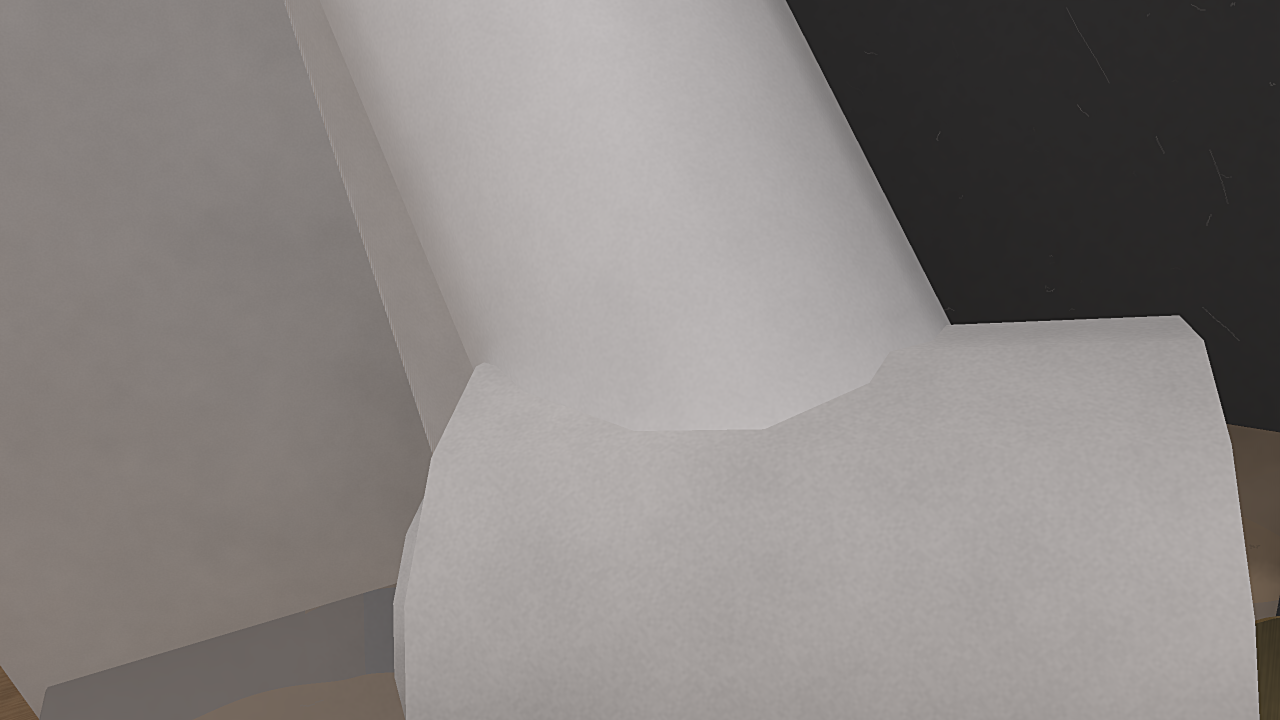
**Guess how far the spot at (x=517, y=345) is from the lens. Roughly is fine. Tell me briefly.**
The distance between the lens and the spot at (x=517, y=345) is 20cm.

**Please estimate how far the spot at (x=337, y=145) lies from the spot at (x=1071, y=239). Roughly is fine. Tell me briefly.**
A string stretched from the spot at (x=337, y=145) to the spot at (x=1071, y=239) would measure 25cm.

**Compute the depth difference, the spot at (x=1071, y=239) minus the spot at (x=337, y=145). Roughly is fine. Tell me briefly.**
From the viewpoint, the spot at (x=1071, y=239) is farther than the spot at (x=337, y=145) by approximately 12cm.

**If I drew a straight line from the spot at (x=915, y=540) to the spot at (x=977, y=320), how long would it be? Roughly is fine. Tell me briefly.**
The actual distance between the spot at (x=915, y=540) and the spot at (x=977, y=320) is close to 32cm.

